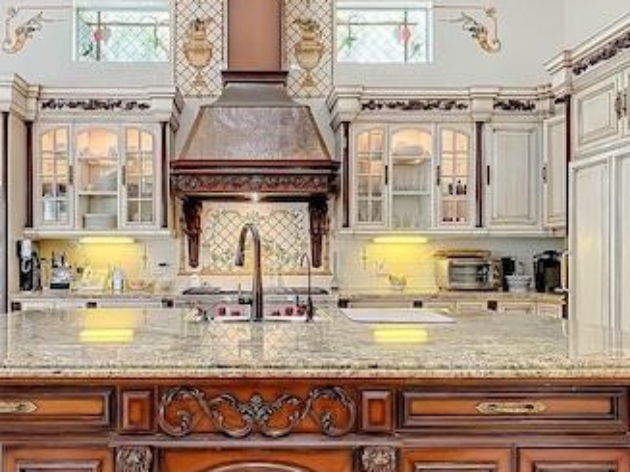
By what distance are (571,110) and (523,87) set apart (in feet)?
3.32

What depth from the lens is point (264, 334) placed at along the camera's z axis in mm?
1989

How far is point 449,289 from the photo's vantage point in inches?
204

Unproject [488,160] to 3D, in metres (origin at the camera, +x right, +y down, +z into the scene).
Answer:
(1.37, -0.59, 5.16)

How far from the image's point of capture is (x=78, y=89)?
480cm

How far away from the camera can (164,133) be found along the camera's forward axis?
16.1ft

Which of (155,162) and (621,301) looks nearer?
(621,301)

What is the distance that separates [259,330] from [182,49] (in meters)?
3.83

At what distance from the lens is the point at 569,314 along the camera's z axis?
453 centimetres

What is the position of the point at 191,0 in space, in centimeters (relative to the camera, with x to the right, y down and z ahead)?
(-106, -199, 528)

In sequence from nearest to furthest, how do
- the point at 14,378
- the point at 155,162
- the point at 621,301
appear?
the point at 14,378 → the point at 621,301 → the point at 155,162

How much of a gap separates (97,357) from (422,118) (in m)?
4.08

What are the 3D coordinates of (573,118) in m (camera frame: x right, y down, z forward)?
(1.72, -0.78, 4.39)

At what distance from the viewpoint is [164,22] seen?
5.30 m

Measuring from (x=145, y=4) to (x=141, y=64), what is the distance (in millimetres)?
511

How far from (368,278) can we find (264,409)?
3.92m

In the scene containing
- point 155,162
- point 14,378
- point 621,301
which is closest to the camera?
point 14,378

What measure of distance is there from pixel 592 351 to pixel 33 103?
4463 millimetres

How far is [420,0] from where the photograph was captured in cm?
548

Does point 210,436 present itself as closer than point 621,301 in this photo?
Yes

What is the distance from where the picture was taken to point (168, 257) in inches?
205

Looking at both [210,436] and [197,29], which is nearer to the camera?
[210,436]

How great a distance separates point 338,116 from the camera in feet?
16.7
